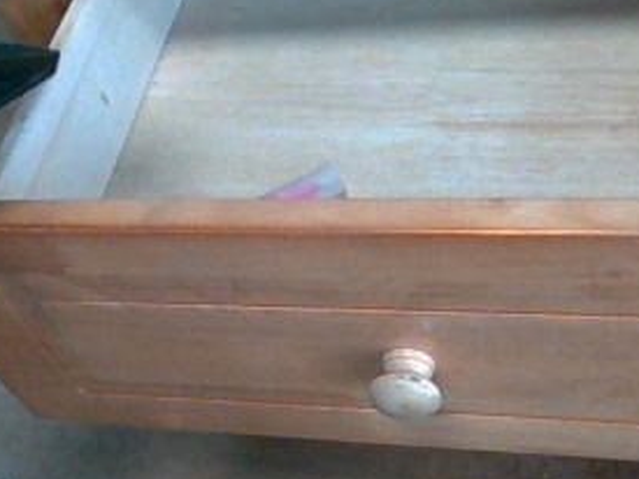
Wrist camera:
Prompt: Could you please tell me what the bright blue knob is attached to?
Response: The knob is whitish, not blue; it's on the drawer front.

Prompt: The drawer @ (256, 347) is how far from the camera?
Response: Its depth is about 341 millimetres.

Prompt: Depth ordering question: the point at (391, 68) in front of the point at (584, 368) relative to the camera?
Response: no

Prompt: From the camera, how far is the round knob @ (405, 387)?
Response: Roughly 313 millimetres from the viewpoint.

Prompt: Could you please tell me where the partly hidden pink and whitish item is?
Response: In the open drawer

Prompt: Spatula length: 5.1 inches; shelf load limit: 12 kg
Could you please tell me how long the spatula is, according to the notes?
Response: According to the notes, the spatula is 5.1 inches long.

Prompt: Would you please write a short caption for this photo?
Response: An open wooden drawer seen from above, with a small item partly visible behind its front panel.

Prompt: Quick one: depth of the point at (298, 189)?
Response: Somewhere near 440 millimetres.

